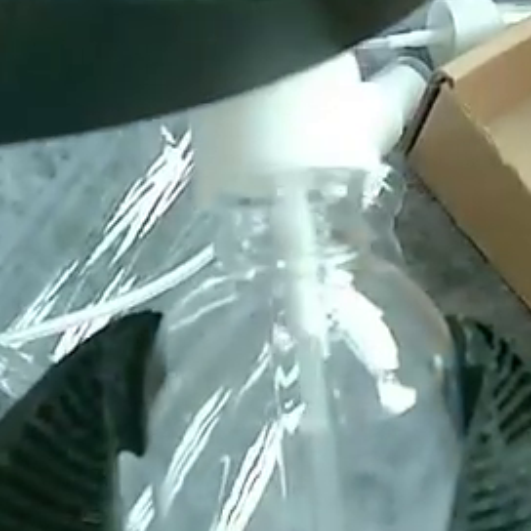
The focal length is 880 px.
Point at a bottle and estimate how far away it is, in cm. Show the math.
Pixel: (332, 346)
Edge pixels: (163, 345), (451, 345)
Span in the image = 451 - 163 = 288 px
Physical span: about 3.8 cm
Distance = focal length * physical span / span in the image = 880 * 3.8 / 288 = 11.6 cm
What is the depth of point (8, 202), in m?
0.234
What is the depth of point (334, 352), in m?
0.112
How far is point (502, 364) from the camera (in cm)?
11.1
